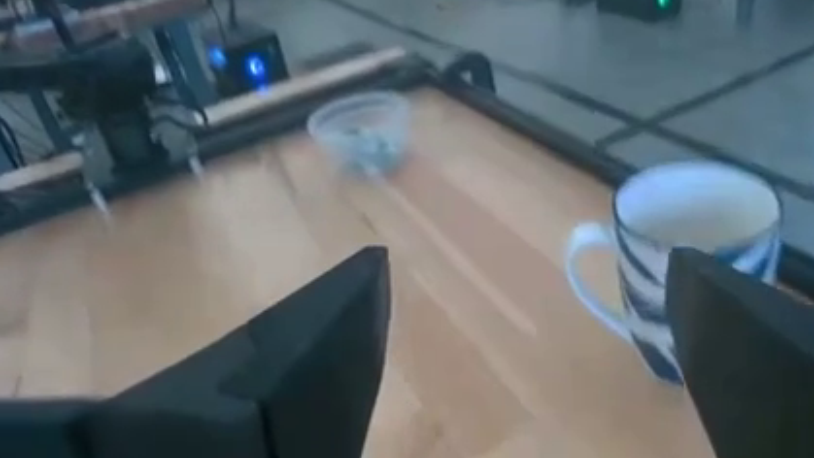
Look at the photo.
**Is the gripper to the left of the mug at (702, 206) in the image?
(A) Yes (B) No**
(A) Yes

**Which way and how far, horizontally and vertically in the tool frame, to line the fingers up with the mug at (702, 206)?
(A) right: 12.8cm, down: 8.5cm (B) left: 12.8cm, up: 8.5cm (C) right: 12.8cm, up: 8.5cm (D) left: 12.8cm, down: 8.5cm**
(A) right: 12.8cm, down: 8.5cm

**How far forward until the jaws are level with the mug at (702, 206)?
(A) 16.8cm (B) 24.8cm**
(B) 24.8cm

